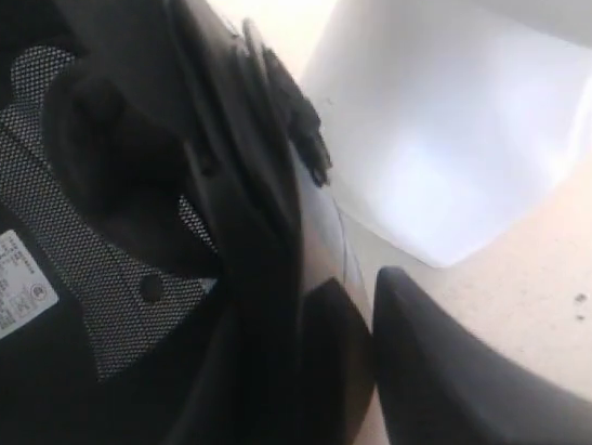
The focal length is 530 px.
depth of the surface at <391, 106>: 0.247 m
the surface at <391, 106> to the surface at <564, 361> dist: 0.154 m
the surface at <380, 245> vs the surface at <454, 180> farther: the surface at <380, 245>
the surface at <564, 361> depth: 0.270 m
the surface at <446, 141> range from camera: 0.246 m
